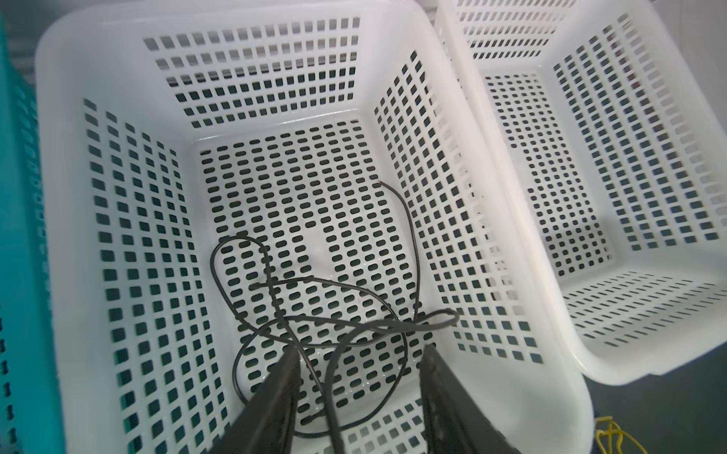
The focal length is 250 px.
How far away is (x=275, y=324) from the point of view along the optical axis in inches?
8.95

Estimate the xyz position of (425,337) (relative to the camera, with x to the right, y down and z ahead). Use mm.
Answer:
(65, 109, 250)

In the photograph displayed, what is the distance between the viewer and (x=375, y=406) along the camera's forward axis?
22.5 centimetres

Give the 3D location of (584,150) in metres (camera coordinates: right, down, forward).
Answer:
(0.293, -0.083, 0.330)

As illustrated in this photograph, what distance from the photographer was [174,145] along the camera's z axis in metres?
0.234

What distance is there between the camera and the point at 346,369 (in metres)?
0.229

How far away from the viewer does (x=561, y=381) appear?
0.163 metres

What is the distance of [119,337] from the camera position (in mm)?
138

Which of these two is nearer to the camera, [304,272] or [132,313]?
[132,313]

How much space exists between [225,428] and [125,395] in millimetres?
87

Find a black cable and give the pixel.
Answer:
[334,299]

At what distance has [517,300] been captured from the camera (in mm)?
181

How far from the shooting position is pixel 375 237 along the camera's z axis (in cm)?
26.2

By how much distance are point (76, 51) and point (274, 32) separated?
125mm

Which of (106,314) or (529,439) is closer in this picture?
(106,314)

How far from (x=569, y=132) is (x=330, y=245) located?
0.347 m

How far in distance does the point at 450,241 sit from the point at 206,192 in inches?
9.11

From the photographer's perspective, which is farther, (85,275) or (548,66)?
(548,66)
